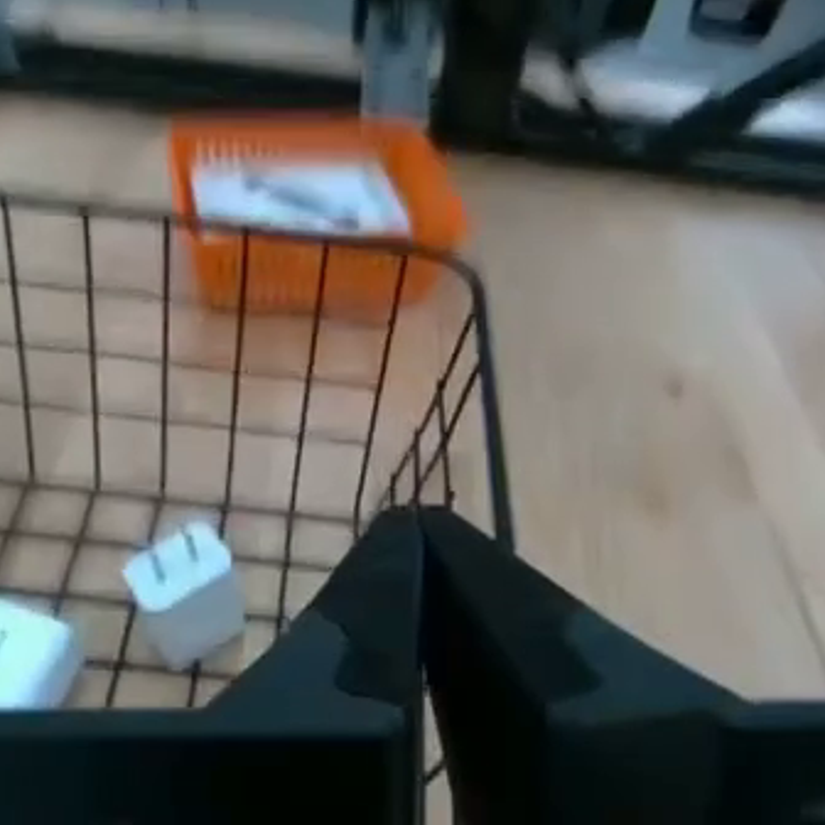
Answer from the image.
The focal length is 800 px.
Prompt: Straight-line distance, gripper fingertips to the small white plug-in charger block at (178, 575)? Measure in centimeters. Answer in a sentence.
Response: The separation between the fingertips and the small white plug-in charger block at (178, 575) measures 18 centimeters.

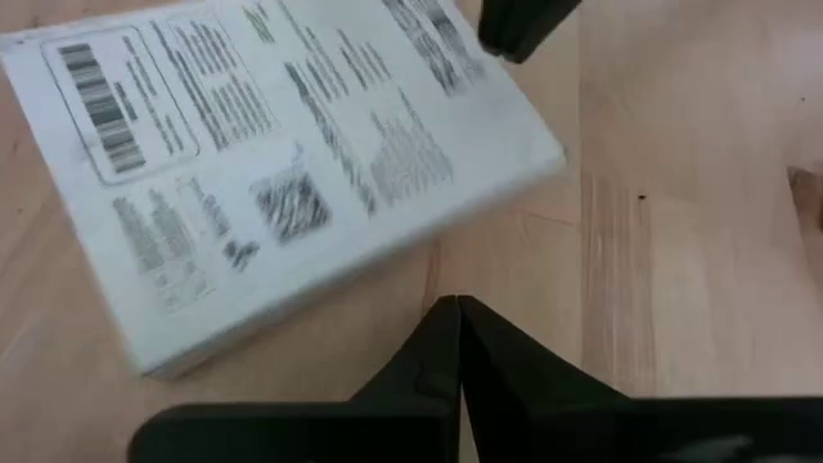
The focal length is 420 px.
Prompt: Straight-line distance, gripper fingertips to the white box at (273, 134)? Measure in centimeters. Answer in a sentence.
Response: The separation between the fingertips and the white box measures 6 centimeters.

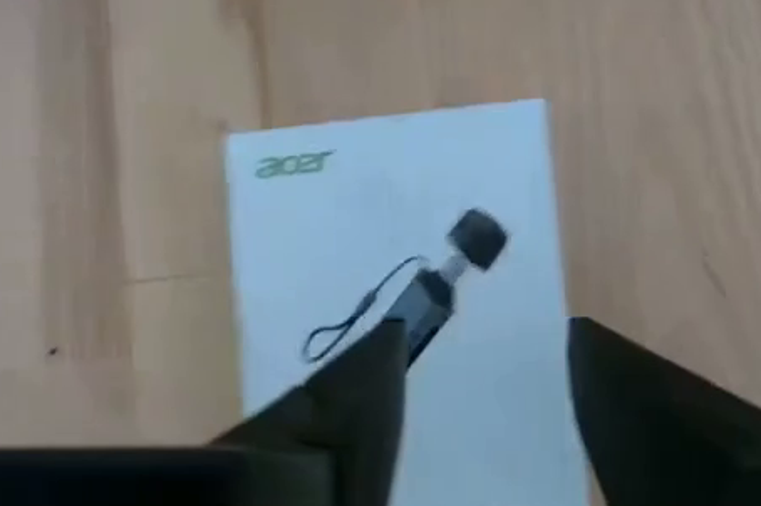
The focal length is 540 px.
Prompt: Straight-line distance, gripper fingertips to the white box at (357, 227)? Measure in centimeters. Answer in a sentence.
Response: The separation between the fingertips and the white box measures 5 centimeters.

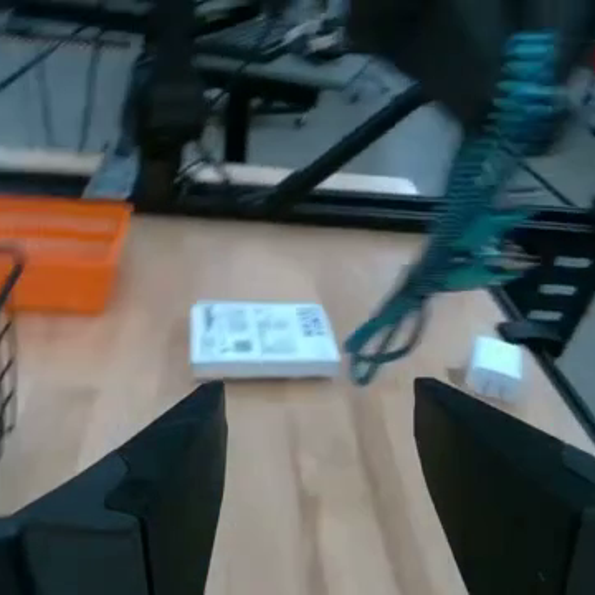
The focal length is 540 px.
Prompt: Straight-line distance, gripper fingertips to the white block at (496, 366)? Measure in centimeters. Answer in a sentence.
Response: The separation between the fingertips and the white block at (496, 366) measures 36 centimeters.

